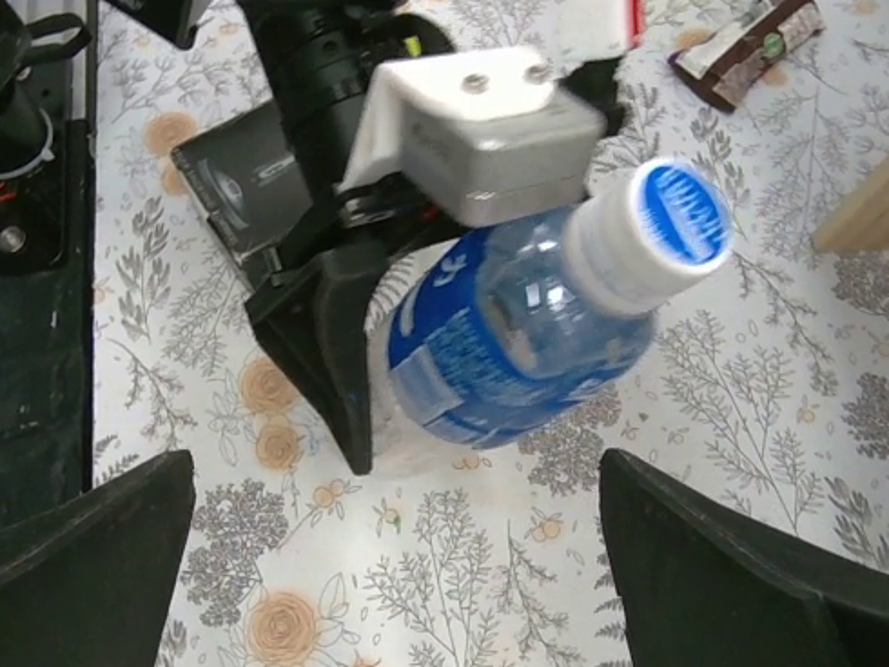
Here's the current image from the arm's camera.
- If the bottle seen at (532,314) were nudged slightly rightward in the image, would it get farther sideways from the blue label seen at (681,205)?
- no
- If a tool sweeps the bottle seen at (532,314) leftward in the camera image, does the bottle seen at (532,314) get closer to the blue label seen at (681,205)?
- no
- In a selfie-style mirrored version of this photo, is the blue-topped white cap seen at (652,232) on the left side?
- yes
